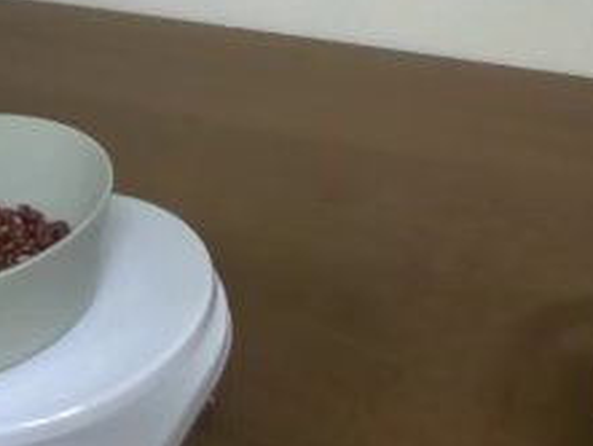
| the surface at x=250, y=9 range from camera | 26.4 inches. |
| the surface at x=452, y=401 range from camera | 13.5 inches. |
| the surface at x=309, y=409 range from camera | 13.5 inches. |
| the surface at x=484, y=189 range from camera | 18.7 inches. |
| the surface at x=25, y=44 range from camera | 25.8 inches. |
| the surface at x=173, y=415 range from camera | 12.3 inches. |
